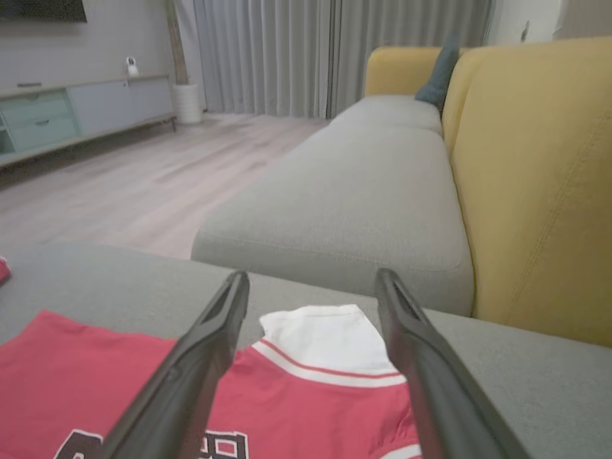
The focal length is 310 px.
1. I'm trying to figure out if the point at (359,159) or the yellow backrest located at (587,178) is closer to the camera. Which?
The yellow backrest located at (587,178) is closer to the camera.
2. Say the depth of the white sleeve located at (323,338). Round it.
About 0.3 m from the camera.
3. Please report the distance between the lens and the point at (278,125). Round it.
About 3.4 m.
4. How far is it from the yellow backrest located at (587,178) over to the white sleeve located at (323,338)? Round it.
approx 0.4 m
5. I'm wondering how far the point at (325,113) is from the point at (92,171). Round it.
~2.4 m
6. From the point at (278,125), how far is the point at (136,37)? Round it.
The distance is about 1.5 m.
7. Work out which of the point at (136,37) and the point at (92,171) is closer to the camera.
The point at (92,171) is closer to the camera.
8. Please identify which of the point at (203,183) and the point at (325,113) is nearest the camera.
The point at (203,183) is nearer the lens.
